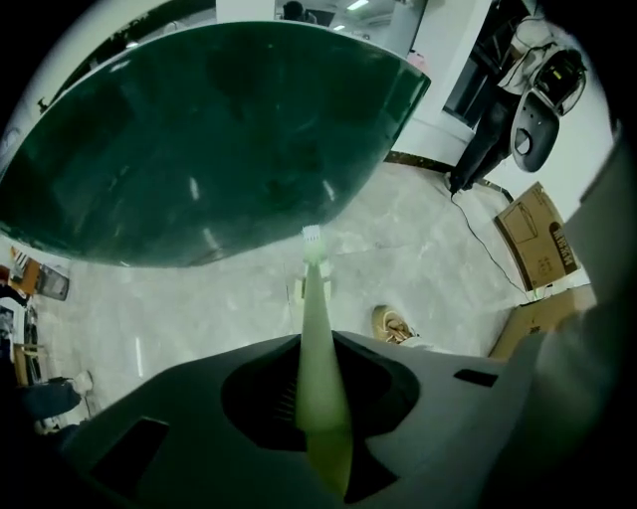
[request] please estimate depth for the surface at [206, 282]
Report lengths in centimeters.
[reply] 44.0 cm
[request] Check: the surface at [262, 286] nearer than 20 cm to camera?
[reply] no
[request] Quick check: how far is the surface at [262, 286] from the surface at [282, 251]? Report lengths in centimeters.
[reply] 14.0 cm
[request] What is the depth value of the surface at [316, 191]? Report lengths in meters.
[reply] 0.325 m
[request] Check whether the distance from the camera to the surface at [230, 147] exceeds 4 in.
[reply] yes
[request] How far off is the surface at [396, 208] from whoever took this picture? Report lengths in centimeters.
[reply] 68.6 cm
